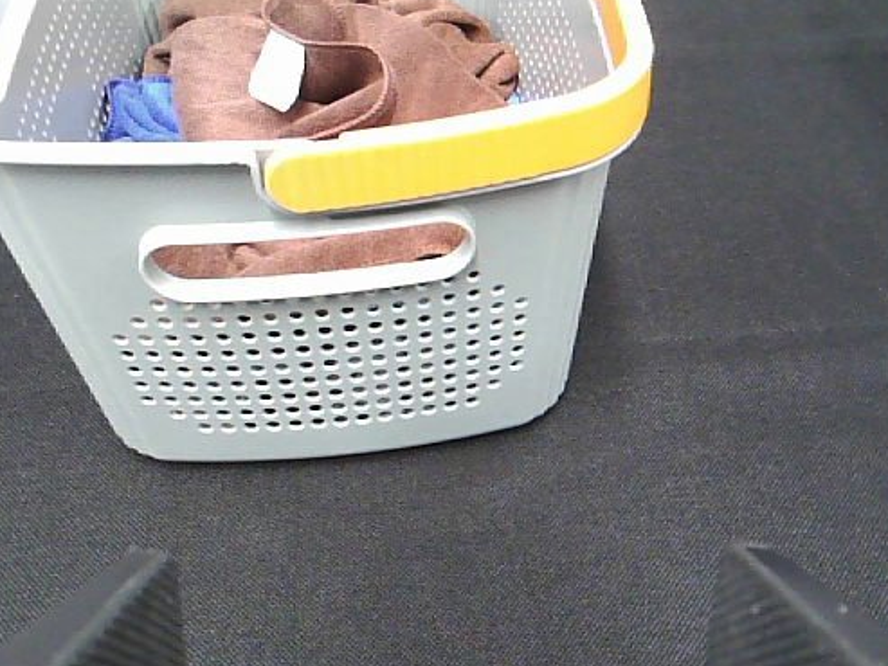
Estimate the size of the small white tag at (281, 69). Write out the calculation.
Physical size ≈ 3.5 cm
Opposite edges: (266, 105), (295, 39)
Size in the image = √((295 - 266)² + (105 - 39)²) = 72 px
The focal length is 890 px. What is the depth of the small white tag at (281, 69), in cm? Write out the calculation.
Distance = focal length · physical size / size in the image = 890 · 3.5 / 72 = 43.3 cm
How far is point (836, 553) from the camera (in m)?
0.391
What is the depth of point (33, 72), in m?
0.410
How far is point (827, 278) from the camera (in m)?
0.504
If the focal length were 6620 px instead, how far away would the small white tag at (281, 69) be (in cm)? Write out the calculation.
Distance = focal length · physical size / size in the image = 6620 · 3.5 / 72 = 321.8 cm
